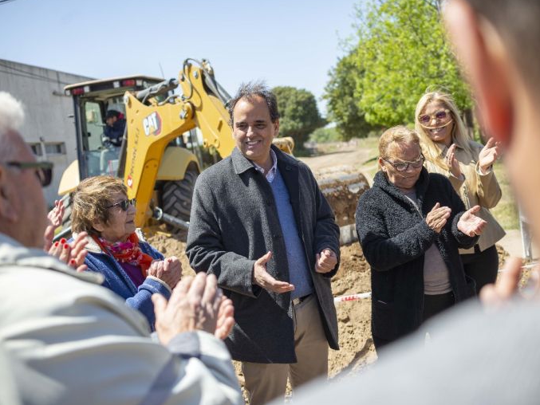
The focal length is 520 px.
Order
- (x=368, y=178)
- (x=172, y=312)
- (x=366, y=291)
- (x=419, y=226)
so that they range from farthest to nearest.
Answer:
(x=368, y=178)
(x=366, y=291)
(x=419, y=226)
(x=172, y=312)

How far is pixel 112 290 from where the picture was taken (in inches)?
105

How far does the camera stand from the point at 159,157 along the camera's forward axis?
7.67m

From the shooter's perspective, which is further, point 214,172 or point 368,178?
point 368,178

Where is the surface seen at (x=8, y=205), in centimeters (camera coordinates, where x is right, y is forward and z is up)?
(-67, 131, -1)

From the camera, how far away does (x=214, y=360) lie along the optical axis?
4.60 ft

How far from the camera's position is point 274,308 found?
2.98 meters

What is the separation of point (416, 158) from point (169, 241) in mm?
6312

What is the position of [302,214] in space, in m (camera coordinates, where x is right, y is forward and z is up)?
(0.20, 3.15, -0.07)

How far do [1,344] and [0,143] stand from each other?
51cm

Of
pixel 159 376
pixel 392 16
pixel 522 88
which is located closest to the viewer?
pixel 522 88

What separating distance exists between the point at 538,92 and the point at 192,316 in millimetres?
1182

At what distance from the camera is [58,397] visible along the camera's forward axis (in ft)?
3.62

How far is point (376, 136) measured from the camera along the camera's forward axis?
4671 centimetres

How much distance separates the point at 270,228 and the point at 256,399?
100cm

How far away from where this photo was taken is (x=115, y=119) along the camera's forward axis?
896cm

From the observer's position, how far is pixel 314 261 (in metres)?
3.15

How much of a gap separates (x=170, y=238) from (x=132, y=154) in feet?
6.12

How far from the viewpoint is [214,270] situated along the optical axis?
2936 mm

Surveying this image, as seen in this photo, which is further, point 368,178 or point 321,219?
point 368,178

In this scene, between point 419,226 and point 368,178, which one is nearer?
point 419,226

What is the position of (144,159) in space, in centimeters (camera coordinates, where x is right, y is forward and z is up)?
(-180, 747, 61)

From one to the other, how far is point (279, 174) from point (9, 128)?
204 cm
